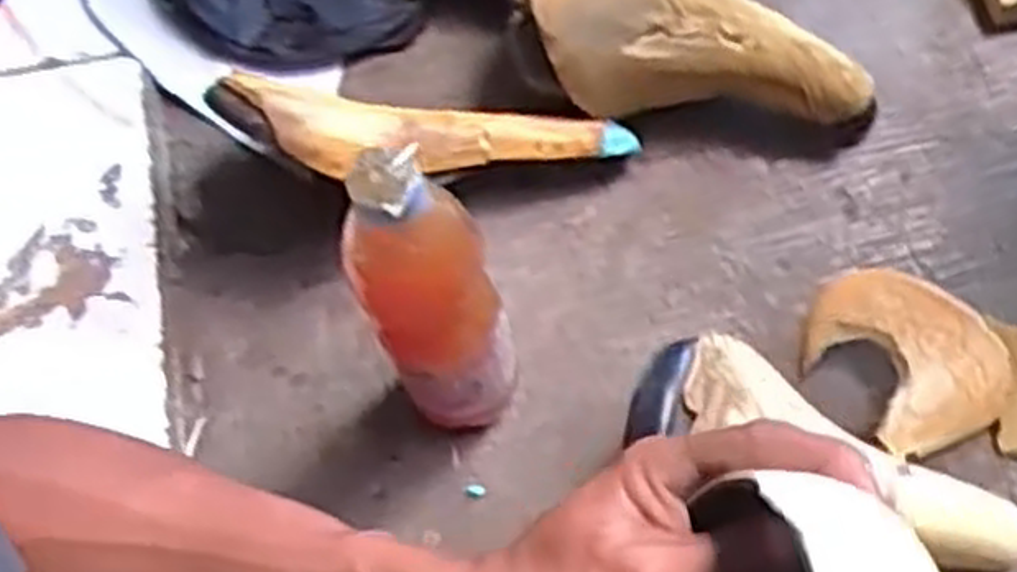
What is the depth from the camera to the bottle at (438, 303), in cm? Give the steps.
Edges: (362, 152), (497, 421)
Physical span across the view ≈ 15.5 cm
Span in the image = sqrt((497 - 362)^2 + (421 - 152)^2) = 301 px
Focal length ≈ 1200 px
Distance from the camera = focal length * physical span / span in the image = 1200 * 15.5 / 301 = 61.8 cm
